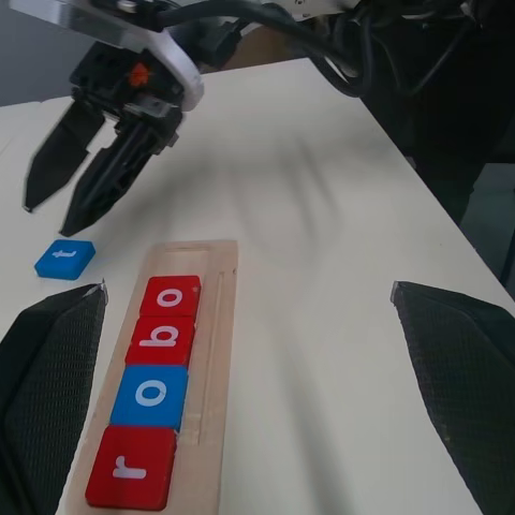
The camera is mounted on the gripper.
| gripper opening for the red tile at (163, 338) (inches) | 1.3 |
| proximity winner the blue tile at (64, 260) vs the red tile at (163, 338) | red tile |
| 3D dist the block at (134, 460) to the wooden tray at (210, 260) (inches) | 5.6 |
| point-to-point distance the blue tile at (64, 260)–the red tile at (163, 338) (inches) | 4.4 |
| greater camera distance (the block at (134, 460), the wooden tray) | wooden tray |
